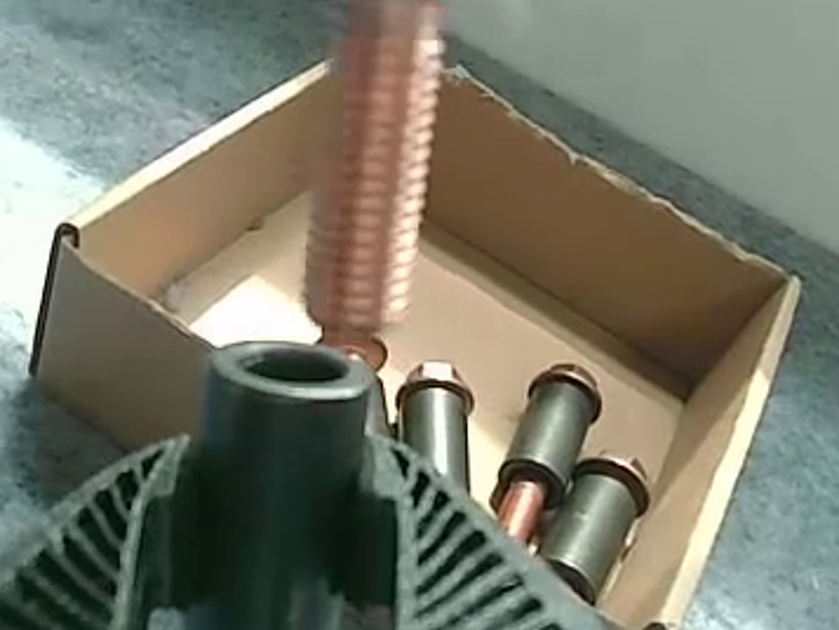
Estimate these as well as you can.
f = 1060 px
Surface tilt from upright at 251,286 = 89 deg
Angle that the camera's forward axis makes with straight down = 52 deg
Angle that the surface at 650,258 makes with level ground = 86 deg
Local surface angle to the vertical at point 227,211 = 0 deg
